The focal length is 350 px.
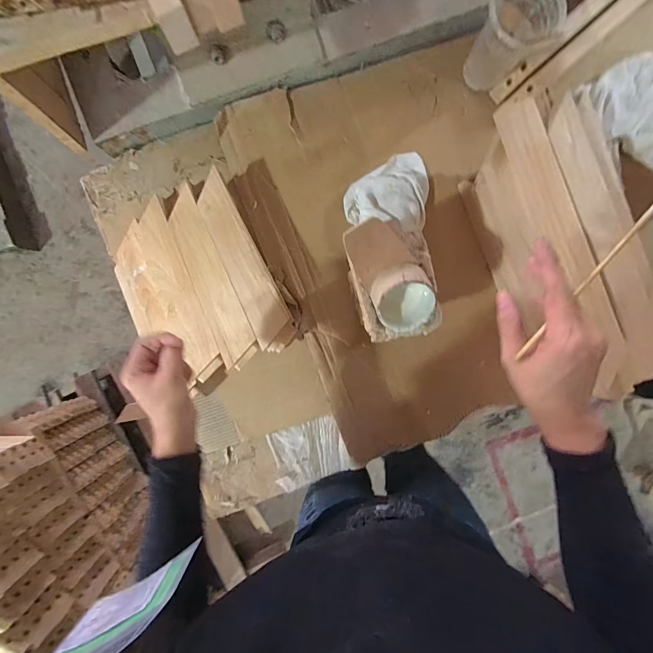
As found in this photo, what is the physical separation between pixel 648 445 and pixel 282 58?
1.819 metres

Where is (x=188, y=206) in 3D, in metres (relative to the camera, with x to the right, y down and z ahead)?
(-0.219, -0.190, 0.562)

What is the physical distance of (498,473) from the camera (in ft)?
4.581

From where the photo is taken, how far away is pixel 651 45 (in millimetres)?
688

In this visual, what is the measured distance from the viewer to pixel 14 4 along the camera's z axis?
38.4cm

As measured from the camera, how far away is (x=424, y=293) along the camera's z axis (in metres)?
0.504

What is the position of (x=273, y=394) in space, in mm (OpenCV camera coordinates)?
(-101, 130, 678)

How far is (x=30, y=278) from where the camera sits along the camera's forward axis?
126.1cm

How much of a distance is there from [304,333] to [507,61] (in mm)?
571

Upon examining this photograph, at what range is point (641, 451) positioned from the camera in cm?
140.9

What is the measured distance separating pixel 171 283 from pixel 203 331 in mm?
92

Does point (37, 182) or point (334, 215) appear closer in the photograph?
point (334, 215)

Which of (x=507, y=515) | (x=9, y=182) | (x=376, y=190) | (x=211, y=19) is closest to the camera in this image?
(x=211, y=19)

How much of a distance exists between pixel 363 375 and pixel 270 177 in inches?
15.82

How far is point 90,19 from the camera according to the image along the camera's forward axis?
40.5 cm

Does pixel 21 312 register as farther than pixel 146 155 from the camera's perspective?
Yes

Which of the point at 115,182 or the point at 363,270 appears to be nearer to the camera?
the point at 363,270

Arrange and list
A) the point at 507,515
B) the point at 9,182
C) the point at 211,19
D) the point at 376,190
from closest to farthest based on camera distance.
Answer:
the point at 211,19 < the point at 376,190 < the point at 9,182 < the point at 507,515

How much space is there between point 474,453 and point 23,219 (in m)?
1.849

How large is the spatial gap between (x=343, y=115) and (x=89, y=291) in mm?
1146

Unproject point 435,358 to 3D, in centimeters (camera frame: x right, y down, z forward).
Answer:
(20.5, 6.1, 66.3)

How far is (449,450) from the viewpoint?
139.3 centimetres

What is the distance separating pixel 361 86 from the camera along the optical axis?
2.079 ft
